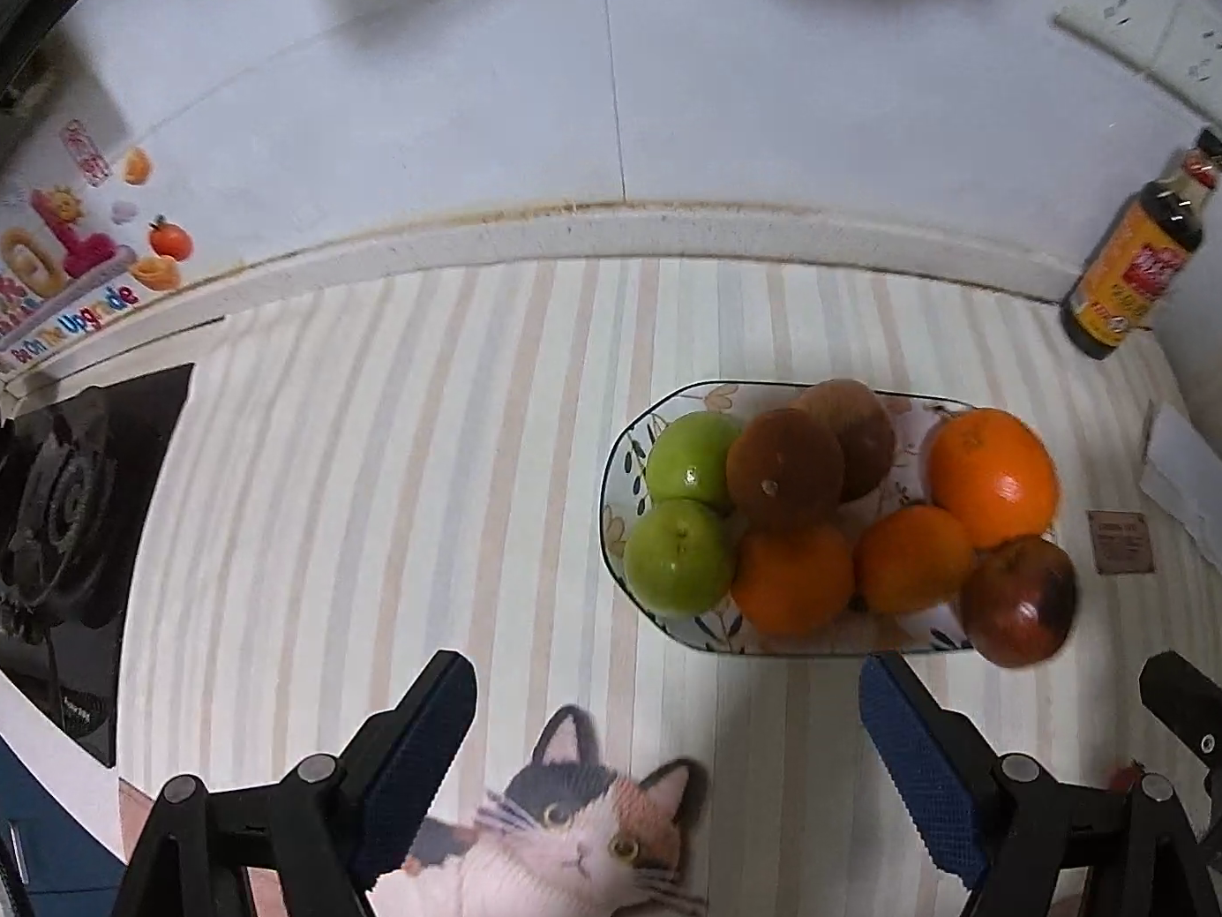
Relative to the glossy bright orange at column 992, row 473, which way is the plate at column 722, row 632 in the photo: right or left?
1. right 2. left
-> 2. left
Going by the image alone, is the glossy bright orange at column 992, row 473 on the right or the left of the green apple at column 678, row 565?
1. right 2. left
-> 1. right
To reach the plate at column 722, row 632, which vertical direction in the picture must the glossy bright orange at column 992, row 473 travel?
1. up 2. down
-> 2. down
Robot gripper fingers open to 7.5 cm: is the green apple too wide to fit between them?
1. Yes 2. No
-> 2. No
